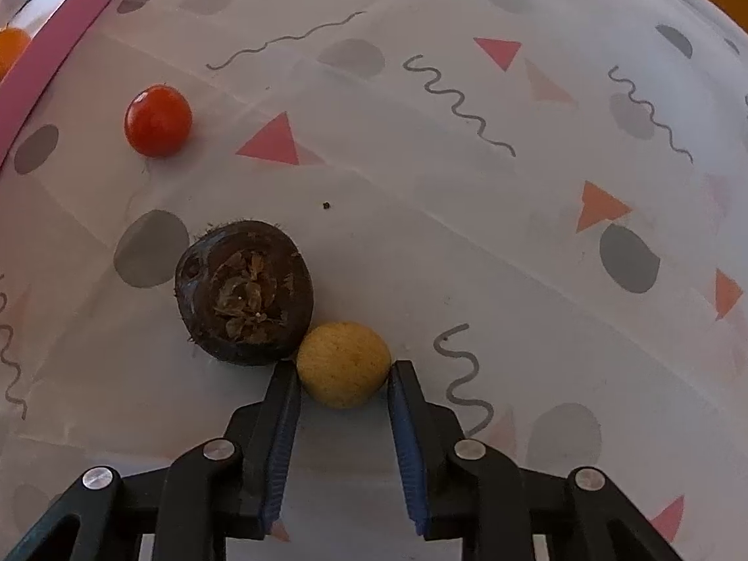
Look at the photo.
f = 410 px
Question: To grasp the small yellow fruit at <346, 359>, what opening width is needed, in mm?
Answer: 26 millimeters

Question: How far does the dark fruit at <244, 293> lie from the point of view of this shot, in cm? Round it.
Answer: 11 centimeters

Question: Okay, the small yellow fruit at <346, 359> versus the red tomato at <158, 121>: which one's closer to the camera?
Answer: The small yellow fruit

